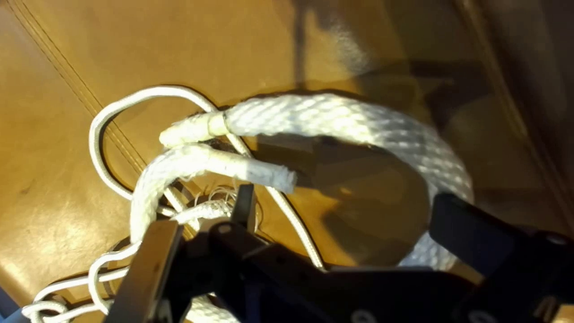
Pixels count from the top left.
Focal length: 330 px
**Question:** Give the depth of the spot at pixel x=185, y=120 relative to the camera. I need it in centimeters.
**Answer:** roughly 20.6cm

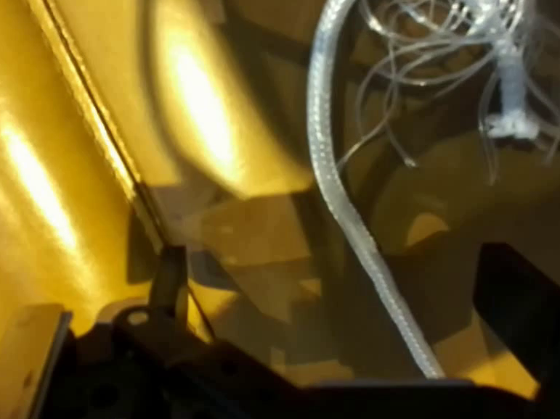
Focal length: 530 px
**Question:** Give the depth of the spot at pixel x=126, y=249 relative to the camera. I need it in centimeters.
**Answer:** roughly 18.5cm

